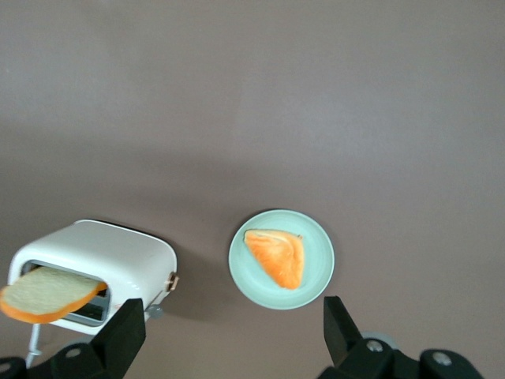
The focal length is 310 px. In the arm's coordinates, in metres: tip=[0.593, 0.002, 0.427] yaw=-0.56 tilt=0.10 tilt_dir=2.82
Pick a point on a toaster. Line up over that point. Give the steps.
Toaster: pixel (95, 269)
Going straight down, the gripper lands at: (273, 183)
Gap right in the picture ≈ -0.267 m
Gap up in the picture ≈ -0.111 m
Picture right, in the arm's axes = (cos(yaw), sin(yaw)) = (cos(-0.56), sin(-0.56)) = (0.847, -0.531)
Picture up, in the arm's axes = (-sin(yaw), cos(yaw)) = (0.531, 0.847)
Move = gap right * picture right + gap up * picture up = -0.267 * (0.847, -0.531) + (-0.111) * (0.531, 0.847) = (-0.285, 0.048) m
New position = tip + move = (0.593, 0.002) + (-0.285, 0.048) = (0.308, 0.050) m
Length of the move = sqrt((-0.285)^2 + 0.048^2) = 0.289 m
Lined up before moving (within 0.02 m)? 0.289 >= 0.02, so no
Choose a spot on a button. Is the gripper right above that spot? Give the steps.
Button: pixel (155, 312)
Going straight down, the gripper lands at: (273, 183)
Gap right in the picture ≈ -0.183 m
Gap up in the picture ≈ -0.188 m
Picture right, in the arm's axes = (cos(yaw), sin(yaw)) = (cos(-0.56), sin(-0.56)) = (0.847, -0.531)
Picture up, in the arm's axes = (-sin(yaw), cos(yaw)) = (0.531, 0.847)
Move = gap right * picture right + gap up * picture up = -0.183 * (0.847, -0.531) + (-0.188) * (0.531, 0.847) = (-0.255, -0.062) m
New position = tip + move = (0.593, 0.002) + (-0.255, -0.062) = (0.338, -0.060) m
Length of the move = sqrt((-0.255)^2 + (-0.062)^2) = 0.262 m
Lined up (within 0.02 m)? 0.262 >= 0.02, so no
